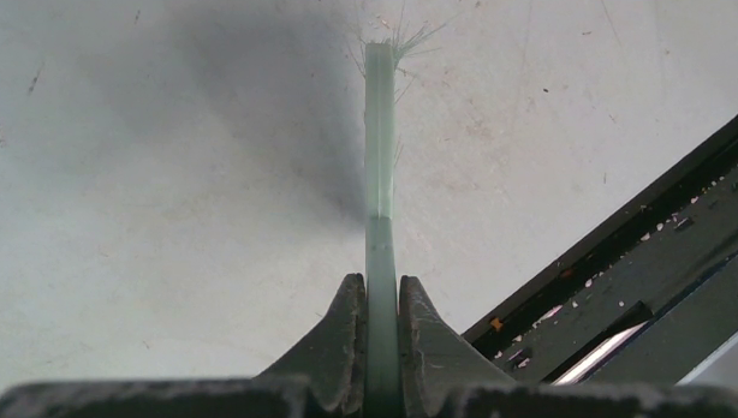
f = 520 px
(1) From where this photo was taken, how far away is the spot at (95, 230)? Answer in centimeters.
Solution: 28.0 centimetres
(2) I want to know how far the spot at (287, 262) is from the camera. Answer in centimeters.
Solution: 30.5 centimetres
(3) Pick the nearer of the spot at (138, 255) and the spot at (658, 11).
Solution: the spot at (138, 255)
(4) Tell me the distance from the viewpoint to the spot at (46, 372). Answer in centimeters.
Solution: 28.6 centimetres
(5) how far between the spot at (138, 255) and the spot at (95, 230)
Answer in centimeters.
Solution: 2.5 centimetres
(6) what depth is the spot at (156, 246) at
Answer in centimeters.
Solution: 28.8 centimetres
